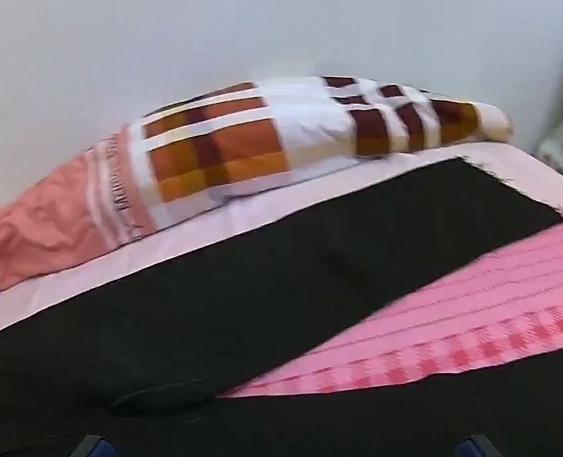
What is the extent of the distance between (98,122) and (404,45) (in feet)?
1.708

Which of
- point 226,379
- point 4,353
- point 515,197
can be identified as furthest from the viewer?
point 515,197

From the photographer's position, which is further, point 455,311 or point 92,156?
point 92,156

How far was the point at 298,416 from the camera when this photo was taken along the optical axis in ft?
0.739

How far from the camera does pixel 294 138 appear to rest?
53.3cm

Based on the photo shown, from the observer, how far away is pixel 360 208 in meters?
0.464

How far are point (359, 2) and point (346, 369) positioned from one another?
586 mm

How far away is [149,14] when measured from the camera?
1.800ft

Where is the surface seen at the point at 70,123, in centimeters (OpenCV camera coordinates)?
(-34.5, -19.3, 59.6)

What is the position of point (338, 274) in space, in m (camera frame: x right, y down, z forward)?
(0.052, 0.041, 0.367)

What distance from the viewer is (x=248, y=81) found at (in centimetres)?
62.4

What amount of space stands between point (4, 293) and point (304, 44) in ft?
1.996

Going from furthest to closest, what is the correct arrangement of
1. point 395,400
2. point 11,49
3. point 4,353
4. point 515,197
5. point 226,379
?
point 11,49 > point 515,197 > point 4,353 > point 226,379 > point 395,400

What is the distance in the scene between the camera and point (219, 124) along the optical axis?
528mm

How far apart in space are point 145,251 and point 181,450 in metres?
0.323

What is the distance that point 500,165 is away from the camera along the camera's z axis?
0.503m

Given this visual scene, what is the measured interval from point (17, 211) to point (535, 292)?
67.3cm

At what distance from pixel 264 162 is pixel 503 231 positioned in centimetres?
30.6

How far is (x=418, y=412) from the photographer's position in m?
0.208

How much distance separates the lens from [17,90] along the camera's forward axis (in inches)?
21.61

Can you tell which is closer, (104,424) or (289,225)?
(104,424)

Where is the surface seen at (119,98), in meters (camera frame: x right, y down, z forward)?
(-0.257, -0.223, 0.597)

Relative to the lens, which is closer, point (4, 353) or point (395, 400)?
point (395, 400)
